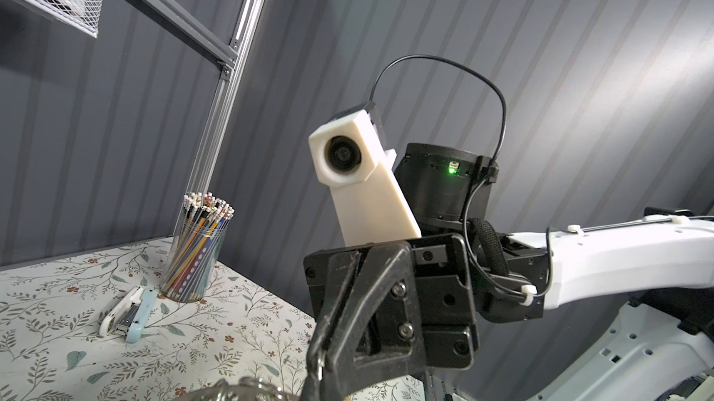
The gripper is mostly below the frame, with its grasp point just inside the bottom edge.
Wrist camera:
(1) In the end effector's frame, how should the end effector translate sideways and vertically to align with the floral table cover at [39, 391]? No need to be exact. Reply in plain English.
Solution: It's 30 centimetres left and 19 centimetres down in the gripper's frame.
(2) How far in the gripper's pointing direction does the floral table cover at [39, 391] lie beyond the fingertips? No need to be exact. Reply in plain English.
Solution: 14 centimetres ahead.
